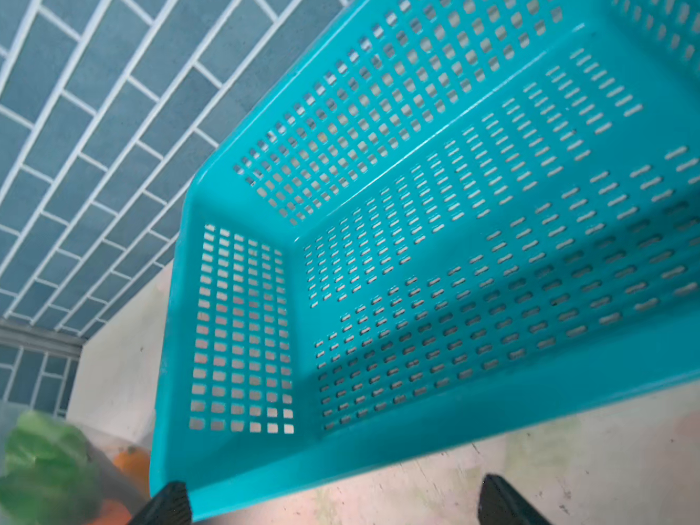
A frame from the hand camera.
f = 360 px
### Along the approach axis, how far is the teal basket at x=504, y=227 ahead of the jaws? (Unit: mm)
Roughly 159 millimeters

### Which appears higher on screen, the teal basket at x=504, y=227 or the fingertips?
The teal basket at x=504, y=227

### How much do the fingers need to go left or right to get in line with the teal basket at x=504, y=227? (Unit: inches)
Right: 4.5 inches

